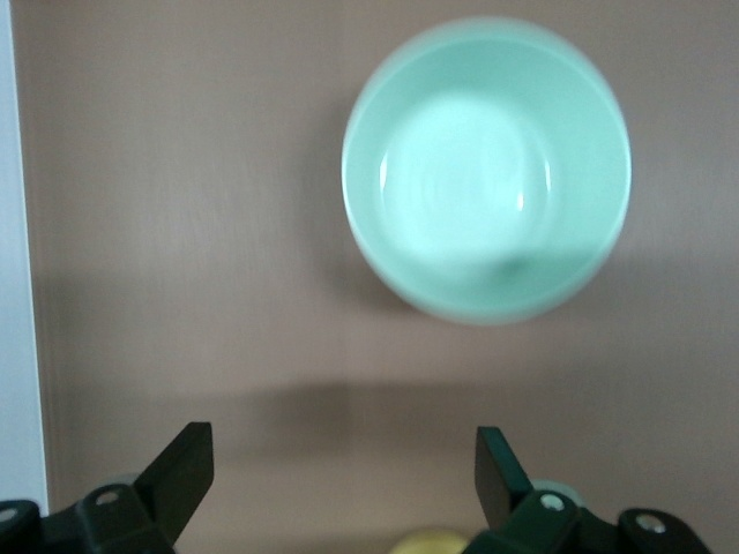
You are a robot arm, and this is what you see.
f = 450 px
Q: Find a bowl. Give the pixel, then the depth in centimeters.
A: (485, 167), 22 centimetres
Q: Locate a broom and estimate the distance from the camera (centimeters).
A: Broom not found.
